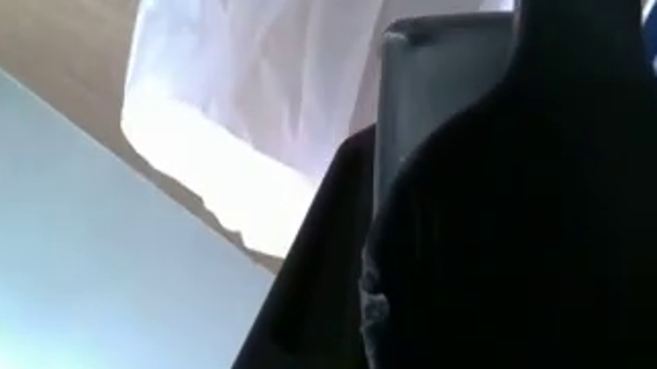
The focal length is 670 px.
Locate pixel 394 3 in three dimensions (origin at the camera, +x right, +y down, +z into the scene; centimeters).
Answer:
(3.7, -10.0, 36.4)

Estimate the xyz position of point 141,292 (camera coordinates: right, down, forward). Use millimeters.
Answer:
(-395, 235, 1516)

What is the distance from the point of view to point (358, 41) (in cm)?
37.0

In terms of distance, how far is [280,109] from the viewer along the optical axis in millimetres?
388

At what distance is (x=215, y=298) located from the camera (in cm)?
141.8

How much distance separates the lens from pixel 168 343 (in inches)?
57.92

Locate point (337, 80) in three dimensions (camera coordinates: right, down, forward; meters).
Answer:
(0.006, -0.058, 0.374)

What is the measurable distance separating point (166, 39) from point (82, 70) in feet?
0.577

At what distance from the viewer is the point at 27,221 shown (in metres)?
1.701

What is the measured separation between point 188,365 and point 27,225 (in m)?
0.568

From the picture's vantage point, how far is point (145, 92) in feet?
1.085

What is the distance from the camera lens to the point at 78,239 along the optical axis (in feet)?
5.301

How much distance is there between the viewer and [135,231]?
60.29 inches

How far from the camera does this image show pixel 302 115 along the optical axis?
38.4 cm

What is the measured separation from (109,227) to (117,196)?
0.236ft

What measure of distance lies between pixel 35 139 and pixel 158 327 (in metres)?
0.567

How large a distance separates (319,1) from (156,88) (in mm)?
100
